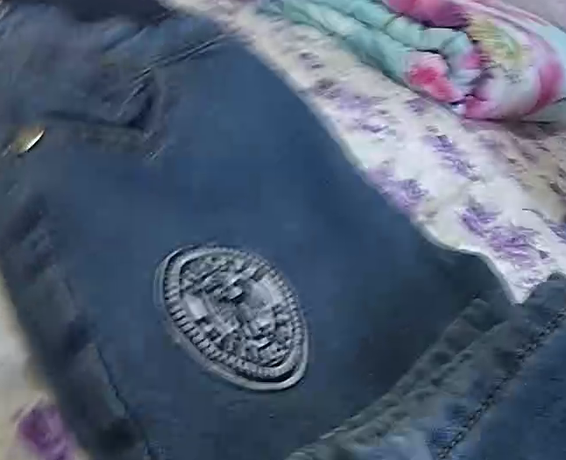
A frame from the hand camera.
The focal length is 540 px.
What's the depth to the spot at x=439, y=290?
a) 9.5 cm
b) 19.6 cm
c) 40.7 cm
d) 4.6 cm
b
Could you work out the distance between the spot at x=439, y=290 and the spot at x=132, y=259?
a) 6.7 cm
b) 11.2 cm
b
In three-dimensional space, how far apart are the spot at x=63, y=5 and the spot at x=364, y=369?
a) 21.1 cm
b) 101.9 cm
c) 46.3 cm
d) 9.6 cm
a
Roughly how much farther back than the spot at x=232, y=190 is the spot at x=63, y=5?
3.0 cm
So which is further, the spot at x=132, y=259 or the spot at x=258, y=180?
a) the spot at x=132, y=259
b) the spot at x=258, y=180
b
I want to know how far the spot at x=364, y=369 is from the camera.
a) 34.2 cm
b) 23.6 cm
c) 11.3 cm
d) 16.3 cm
d
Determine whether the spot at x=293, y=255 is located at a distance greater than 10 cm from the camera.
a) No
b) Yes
b
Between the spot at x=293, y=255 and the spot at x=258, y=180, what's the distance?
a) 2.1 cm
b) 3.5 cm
b
